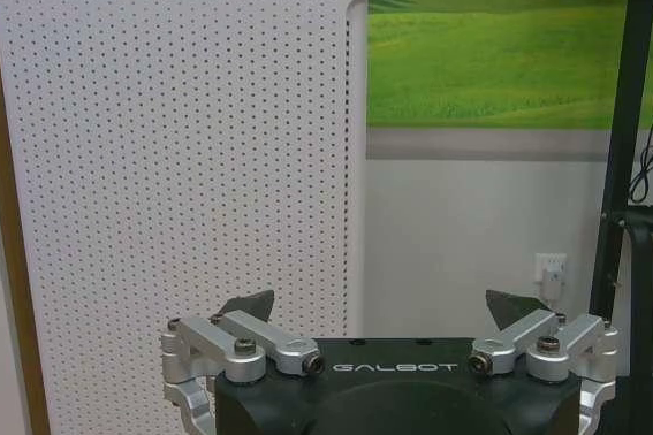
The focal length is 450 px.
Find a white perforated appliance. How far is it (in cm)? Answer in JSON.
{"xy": [183, 189], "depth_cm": 70.1}
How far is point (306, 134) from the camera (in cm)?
67.7
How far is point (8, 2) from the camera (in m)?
0.645
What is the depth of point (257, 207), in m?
0.703
